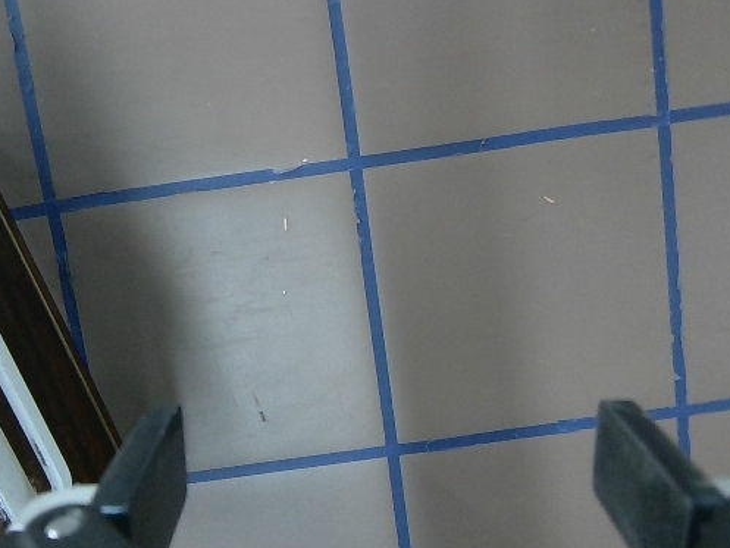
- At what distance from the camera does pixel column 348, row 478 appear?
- 22.2 inches
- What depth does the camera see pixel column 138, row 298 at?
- 20.9 inches
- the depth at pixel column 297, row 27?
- 19.6 inches
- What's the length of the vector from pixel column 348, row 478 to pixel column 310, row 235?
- 7.9 inches
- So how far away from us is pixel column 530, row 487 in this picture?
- 22.6 inches
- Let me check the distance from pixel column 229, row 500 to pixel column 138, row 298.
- 7.1 inches
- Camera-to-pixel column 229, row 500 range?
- 22.2 inches
